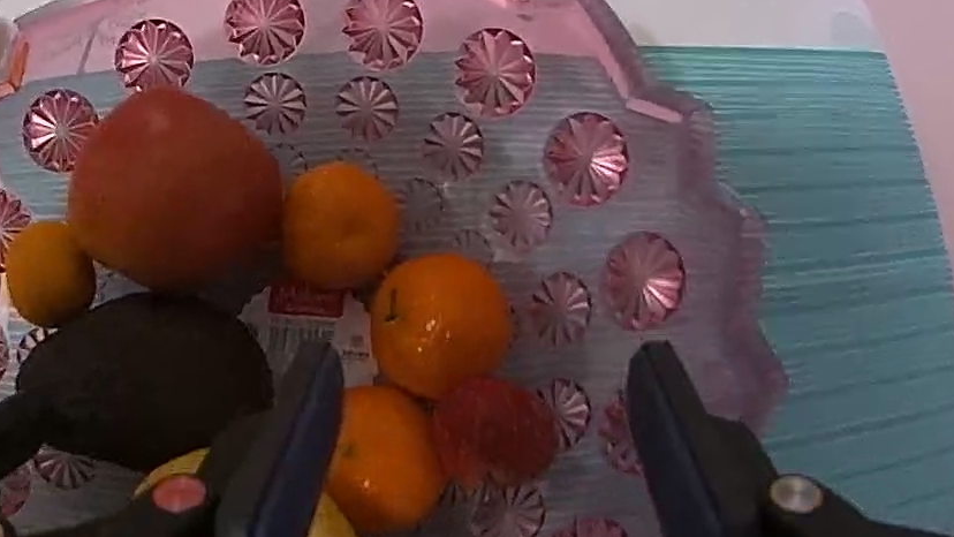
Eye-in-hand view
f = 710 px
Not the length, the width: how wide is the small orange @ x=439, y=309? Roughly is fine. 42 mm
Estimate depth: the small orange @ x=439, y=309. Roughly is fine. 196 mm
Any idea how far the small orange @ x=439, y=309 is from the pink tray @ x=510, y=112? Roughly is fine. 72 mm
